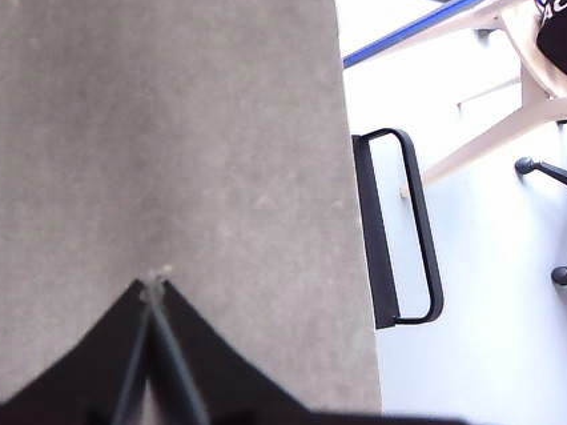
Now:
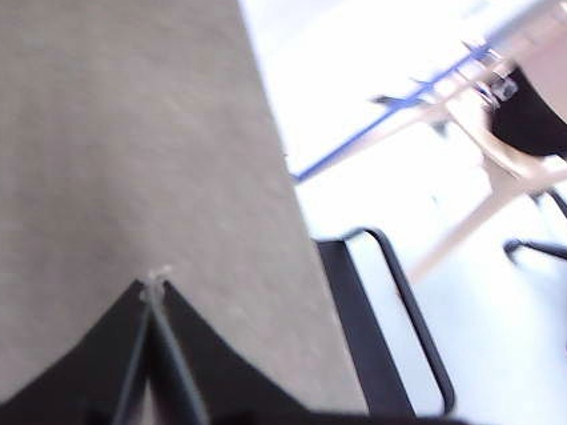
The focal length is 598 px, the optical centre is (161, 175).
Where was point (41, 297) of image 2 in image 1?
[77, 157]
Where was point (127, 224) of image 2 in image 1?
[168, 94]
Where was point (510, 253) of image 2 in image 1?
[521, 173]
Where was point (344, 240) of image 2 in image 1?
[367, 138]
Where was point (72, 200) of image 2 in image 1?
[116, 61]
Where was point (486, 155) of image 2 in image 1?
[526, 69]
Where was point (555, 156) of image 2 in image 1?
out of view
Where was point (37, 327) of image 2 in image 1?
[71, 185]
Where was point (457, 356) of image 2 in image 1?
[445, 262]
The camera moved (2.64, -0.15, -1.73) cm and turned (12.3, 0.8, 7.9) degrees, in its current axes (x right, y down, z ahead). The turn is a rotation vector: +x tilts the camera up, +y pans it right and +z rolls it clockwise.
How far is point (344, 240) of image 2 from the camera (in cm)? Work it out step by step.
Same point in image 1: (367, 138)
Lens distortion: small
Without the rotation = (367, 138) rotated by (-12.3, -0.8, -7.9) degrees = (360, 239)
Shift in x = 360 - 344 = 16 px
Pixels from centre = 360 - 161 = 199 px
Depth = (focal length · move right - pixels from centre · move ahead) / shift = (598 · 2.64 - 199 · (-1.73)) / 16 = (1578.72 - (-344.27)) / 16 = 1922.99 / 16 = 120.2 cm
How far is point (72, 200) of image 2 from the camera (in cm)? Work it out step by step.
Same point in image 1: (116, 61)
Lens distortion: small
Without the rotation = (116, 61) rotated by (-12.3, -0.8, -7.9) degrees = (102, 198)
Shift in x = 102 - 72 = 30 px
Pixels from centre = 102 - 161 = -59 px
Depth = (focal length · move right - pixels from centre · move ahead) / shift = (598 · 2.64 - (-59) · (-1.73)) / 30 = (1578.72 - 102.07) / 30 = 1476.65 / 30 = 49.2 cm
